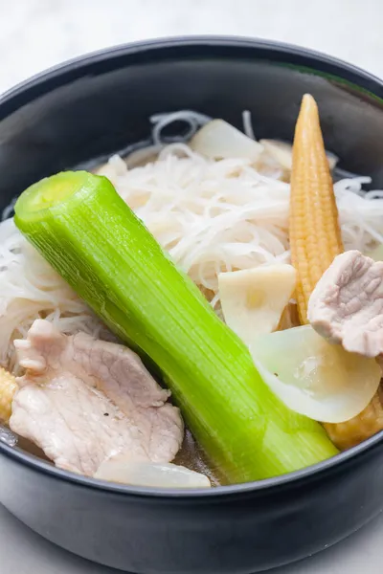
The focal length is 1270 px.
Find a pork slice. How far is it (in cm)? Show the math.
Location: (90, 402)
Edges: (19, 362), (178, 448)
Apparent size = sqrt((178 - 19)^2 + (448 - 362)^2) = 181 px
Physical size: about 5.7 cm
Depth = focal length * physical size / apparent size = 1270 * 5.7 / 181 = 40.0 cm
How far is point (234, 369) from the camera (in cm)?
38.5
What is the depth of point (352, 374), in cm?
37.8
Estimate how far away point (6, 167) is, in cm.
46.8
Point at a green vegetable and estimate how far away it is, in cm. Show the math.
Location: (167, 326)
Edges: (40, 183), (293, 470)
Apparent size = sqrt((293 - 40)^2 + (470 - 183)^2) = 383 px
Physical size: about 11.8 cm
Depth = focal length * physical size / apparent size = 1270 * 11.8 / 383 = 39.1 cm
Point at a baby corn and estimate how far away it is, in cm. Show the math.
Location: (310, 207)
Edges: (306, 321), (310, 96)
Apparent size = sqrt((310 - 306)^2 + (321 - 96)^2) = 225 px
Physical size: about 7.6 cm
Depth = focal length * physical size / apparent size = 1270 * 7.6 / 225 = 42.9 cm
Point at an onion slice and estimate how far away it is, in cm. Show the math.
Location: (315, 374)
Edges: (251, 345), (371, 399)
Apparent size = sqrt((371 - 251)^2 + (399 - 345)^2) = 132 px
Physical size: about 3.9 cm
Depth = focal length * physical size / apparent size = 1270 * 3.9 / 132 = 37.5 cm
